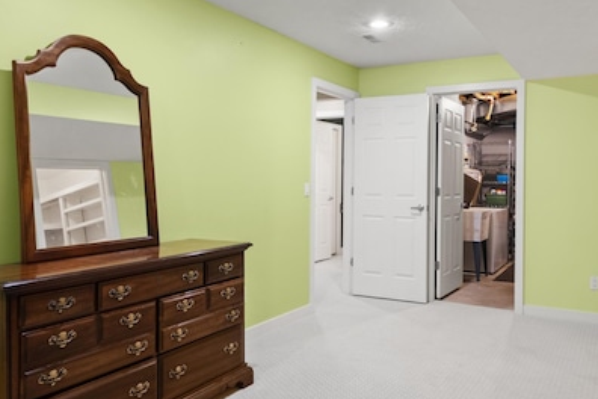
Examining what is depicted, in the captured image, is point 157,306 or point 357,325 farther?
point 357,325

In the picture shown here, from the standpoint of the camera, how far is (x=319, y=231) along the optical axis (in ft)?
26.0

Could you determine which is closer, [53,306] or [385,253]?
[53,306]

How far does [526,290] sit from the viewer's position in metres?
4.62

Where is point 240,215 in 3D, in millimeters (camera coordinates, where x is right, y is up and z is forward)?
(-419, -113, 3934)

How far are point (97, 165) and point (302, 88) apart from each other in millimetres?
2173

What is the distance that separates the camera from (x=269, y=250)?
4226 mm

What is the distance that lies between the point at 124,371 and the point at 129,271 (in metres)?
0.44

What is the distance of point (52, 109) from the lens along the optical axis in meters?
2.69

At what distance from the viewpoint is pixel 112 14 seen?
300 cm

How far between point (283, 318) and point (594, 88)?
330cm

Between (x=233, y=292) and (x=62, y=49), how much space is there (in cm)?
156

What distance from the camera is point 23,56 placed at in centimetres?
261

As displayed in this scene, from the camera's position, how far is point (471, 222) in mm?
6134

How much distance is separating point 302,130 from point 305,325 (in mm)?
1658

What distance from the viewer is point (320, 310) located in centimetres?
486

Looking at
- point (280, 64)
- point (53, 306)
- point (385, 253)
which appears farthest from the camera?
point (385, 253)

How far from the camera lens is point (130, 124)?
307 centimetres

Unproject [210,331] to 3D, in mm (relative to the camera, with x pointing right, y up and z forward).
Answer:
(-468, -711, 2923)

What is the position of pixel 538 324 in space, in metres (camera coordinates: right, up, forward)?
(2.05, -1.06, 4.33)

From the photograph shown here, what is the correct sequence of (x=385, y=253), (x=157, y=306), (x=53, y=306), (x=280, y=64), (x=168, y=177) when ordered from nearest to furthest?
(x=53, y=306) → (x=157, y=306) → (x=168, y=177) → (x=280, y=64) → (x=385, y=253)

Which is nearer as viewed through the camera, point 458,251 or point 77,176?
point 77,176

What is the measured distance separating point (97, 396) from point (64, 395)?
16 cm
